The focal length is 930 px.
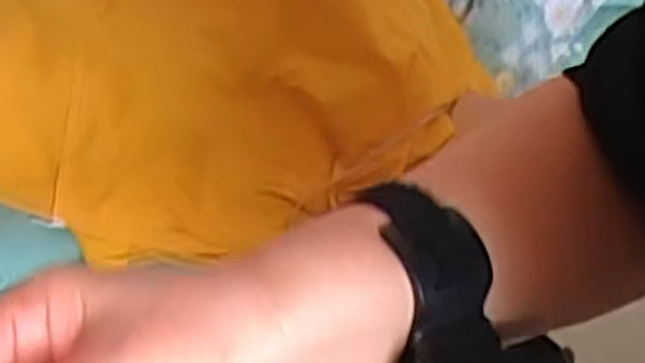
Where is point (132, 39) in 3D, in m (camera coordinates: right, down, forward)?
(-0.155, -0.116, 0.748)

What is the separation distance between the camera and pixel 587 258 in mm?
390

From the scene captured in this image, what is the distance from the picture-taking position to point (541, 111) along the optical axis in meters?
0.395

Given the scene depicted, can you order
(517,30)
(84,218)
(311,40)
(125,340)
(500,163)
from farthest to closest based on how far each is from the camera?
(517,30) > (311,40) > (84,218) > (500,163) > (125,340)

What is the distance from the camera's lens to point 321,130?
76.1 centimetres

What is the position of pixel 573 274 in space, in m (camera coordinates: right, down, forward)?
(0.100, 0.037, 0.389)

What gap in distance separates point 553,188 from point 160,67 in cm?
43.5

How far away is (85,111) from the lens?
2.360 feet

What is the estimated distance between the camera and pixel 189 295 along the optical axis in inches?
11.42

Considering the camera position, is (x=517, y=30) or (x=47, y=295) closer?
(x=47, y=295)

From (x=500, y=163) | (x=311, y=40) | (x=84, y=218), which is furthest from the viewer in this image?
(x=311, y=40)

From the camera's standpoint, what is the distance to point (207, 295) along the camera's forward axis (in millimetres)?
293

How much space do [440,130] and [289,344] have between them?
19.96 inches

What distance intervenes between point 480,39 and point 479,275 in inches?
22.11

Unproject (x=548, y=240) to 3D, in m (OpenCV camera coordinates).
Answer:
(0.088, 0.023, 0.380)

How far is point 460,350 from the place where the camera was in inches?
13.57

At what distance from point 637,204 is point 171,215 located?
1.339ft

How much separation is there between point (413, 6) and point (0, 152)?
0.370 meters

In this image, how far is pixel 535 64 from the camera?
0.916m

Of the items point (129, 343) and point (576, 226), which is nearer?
point (129, 343)

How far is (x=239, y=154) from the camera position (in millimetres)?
740

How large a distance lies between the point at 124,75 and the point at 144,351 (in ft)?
1.612

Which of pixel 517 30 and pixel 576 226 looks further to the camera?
pixel 517 30
